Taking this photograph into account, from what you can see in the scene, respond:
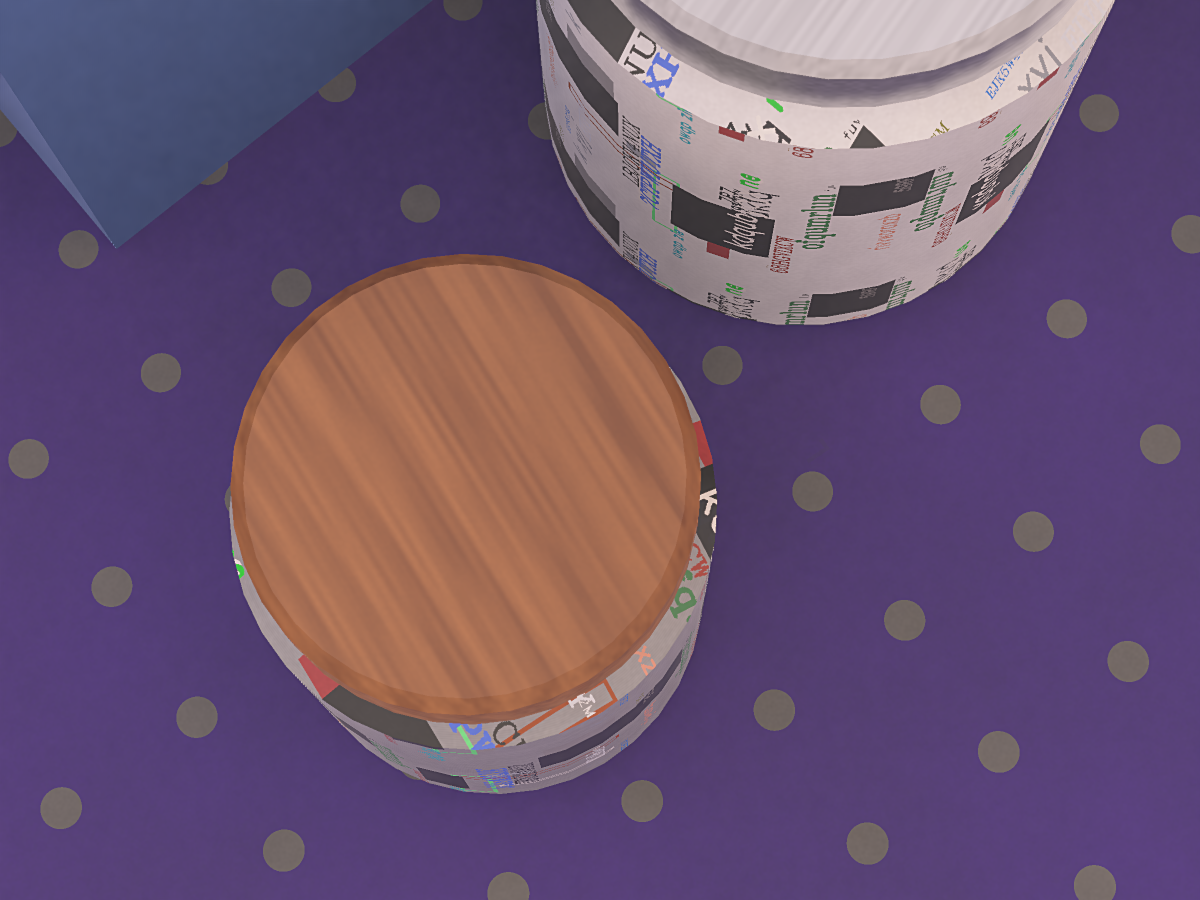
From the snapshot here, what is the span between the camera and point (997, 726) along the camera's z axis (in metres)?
0.451

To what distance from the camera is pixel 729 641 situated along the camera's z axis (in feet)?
1.490

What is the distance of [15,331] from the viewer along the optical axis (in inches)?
18.38

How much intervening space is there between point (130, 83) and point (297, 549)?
97 mm

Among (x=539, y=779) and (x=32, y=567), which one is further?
(x=32, y=567)

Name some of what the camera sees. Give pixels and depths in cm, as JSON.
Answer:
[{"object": "jar", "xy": [476, 520], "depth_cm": 35.9}]

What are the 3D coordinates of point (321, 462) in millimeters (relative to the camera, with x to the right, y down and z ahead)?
(-38, 2, 361)

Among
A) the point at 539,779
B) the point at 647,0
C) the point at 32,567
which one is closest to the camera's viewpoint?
the point at 647,0

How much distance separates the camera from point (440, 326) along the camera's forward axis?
14.35 inches

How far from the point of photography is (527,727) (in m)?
0.371

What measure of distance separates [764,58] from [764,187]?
40 millimetres

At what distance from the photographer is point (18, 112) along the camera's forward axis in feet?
1.388

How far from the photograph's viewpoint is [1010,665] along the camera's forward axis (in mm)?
453

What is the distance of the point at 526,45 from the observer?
47.7 centimetres

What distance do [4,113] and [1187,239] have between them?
0.209 m

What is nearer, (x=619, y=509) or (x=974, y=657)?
(x=619, y=509)

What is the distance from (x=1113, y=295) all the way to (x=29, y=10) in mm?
196

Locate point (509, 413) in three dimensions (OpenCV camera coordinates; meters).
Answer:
(-0.012, -0.005, 0.362)
